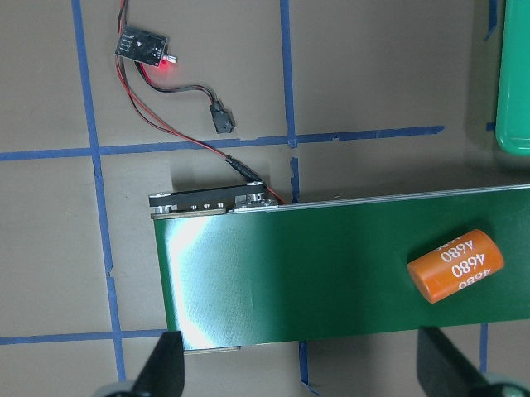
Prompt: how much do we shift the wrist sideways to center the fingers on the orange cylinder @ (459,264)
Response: Right 19.0 centimetres.

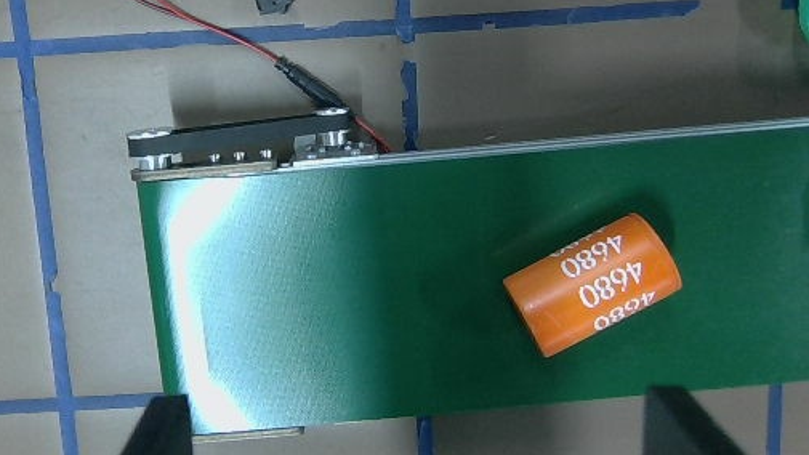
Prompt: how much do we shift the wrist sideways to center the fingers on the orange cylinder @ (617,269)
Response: Right 13.0 centimetres.

